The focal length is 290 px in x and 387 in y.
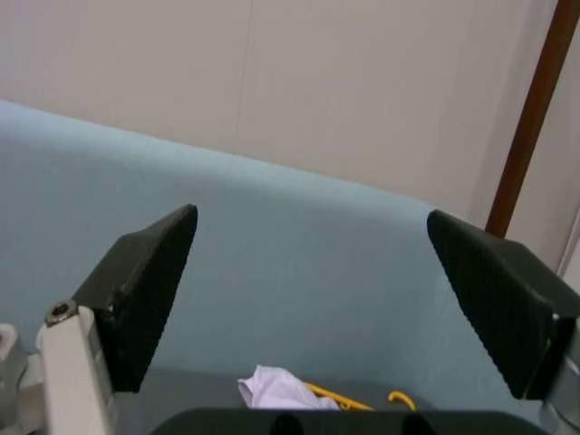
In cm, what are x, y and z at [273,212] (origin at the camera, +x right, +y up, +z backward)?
(-2.9, 1.2, -66.6)

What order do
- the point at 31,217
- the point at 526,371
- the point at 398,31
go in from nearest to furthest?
the point at 526,371 < the point at 31,217 < the point at 398,31

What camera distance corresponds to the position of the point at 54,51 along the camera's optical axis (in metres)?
0.626

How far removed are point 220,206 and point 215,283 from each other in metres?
0.134

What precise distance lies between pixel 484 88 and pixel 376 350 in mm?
621

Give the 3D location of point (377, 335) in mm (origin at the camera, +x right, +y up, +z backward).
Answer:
(239, -228, -771)

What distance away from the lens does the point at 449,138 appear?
0.836 m

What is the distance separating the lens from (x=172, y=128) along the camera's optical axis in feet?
2.310

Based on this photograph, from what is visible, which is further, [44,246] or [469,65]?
[469,65]

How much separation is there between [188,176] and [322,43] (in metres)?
0.398

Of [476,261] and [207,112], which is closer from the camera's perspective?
[476,261]

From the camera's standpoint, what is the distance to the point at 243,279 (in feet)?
2.231

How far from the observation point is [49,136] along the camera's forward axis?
569 millimetres

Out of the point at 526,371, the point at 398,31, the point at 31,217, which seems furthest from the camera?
the point at 398,31

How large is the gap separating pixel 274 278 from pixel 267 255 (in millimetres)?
46

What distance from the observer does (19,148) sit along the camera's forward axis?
1.823ft

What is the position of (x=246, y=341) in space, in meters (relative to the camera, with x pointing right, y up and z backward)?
(-0.096, -0.219, -0.710)

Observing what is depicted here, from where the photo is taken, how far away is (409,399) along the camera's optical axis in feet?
2.433

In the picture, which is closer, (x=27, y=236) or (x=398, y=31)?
(x=27, y=236)

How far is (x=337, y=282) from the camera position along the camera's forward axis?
0.724 metres

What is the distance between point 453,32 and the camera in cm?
76.3

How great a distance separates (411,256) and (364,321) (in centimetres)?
17.3

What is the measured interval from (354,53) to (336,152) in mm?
189
